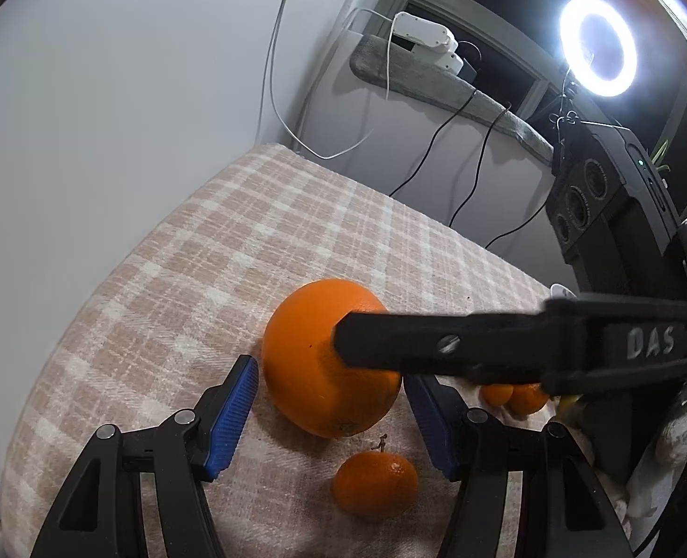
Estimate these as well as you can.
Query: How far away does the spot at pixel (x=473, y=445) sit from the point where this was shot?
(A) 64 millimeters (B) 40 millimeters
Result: A
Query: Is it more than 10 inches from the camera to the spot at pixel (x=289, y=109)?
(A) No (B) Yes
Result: B
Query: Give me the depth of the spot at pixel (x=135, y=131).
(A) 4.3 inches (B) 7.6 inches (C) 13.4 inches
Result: A
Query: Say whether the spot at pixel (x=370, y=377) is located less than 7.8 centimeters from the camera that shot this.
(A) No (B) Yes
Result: A
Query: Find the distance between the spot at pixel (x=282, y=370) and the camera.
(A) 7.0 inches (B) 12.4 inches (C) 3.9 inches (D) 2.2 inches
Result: C
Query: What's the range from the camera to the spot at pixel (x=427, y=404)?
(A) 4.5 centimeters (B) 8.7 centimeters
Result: B
